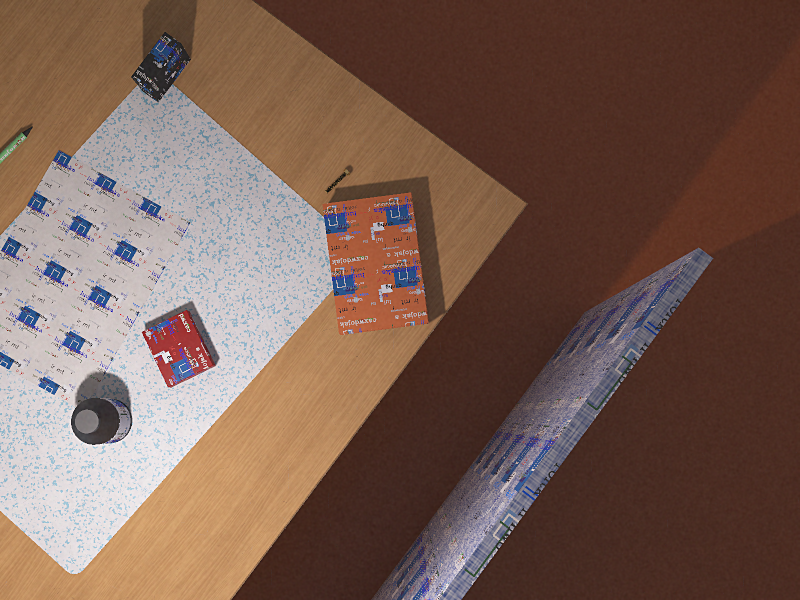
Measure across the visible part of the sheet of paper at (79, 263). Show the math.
Real size ≈ 29.6 cm
Opposite edges: (17, 374), (124, 186)
Size in pixels = sqrt((124 - 17)^2 + (374 - 186)^2) = 216 px
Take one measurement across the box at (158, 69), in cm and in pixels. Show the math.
Real size ≈ 8.1 cm
Opposite edges: (143, 91), (179, 42)
Size in pixels = sqrt((179 - 143)^2 + (91 - 42)^2) = 61 px
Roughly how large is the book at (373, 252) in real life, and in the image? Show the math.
Real size ≈ 17.8 cm
Opposite edges: (366, 198), (383, 328)
Size in pixels = sqrt((383 - 366)^2 + (328 - 198)^2) = 131 px
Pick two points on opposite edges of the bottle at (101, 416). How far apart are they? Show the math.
Real size ≈ 5.8 cm
Opposite edges: (101, 398), (101, 443)
Size in pixels = 443 - 398 = 45 px
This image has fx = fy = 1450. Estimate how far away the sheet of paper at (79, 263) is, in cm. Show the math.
Distance = focal length * real size / size in pixels = 1450 * 29.6 / 216 = 198.7 cm
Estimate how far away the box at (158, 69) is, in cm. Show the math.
Distance = focal length * real size / size in pixels = 1450 * 8.1 / 61 = 192.5 cm
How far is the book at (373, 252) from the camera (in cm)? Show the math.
Distance = focal length * real size / size in pixels = 1450 * 17.8 / 131 = 197.0 cm
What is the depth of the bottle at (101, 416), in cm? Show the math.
Distance = focal length * real size / size in pixels = 1450 * 5.8 / 45 = 186.9 cm
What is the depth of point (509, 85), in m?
2.68
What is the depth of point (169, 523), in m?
1.98
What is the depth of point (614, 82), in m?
2.68
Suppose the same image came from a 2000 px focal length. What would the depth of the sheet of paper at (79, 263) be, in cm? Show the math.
Distance = focal length * real size / size in pixels = 2000 * 29.6 / 216 = 274.1 cm
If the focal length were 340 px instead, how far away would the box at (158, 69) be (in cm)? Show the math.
Distance = focal length * real size / size in pixels = 340 * 8.1 / 61 = 45.1 cm
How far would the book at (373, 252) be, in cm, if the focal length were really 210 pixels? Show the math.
Distance = focal length * real size / size in pixels = 210 * 17.8 / 131 = 28.5 cm
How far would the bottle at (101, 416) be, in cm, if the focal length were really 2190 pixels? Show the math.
Distance = focal length * real size / size in pixels = 2190 * 5.8 / 45 = 282.3 cm
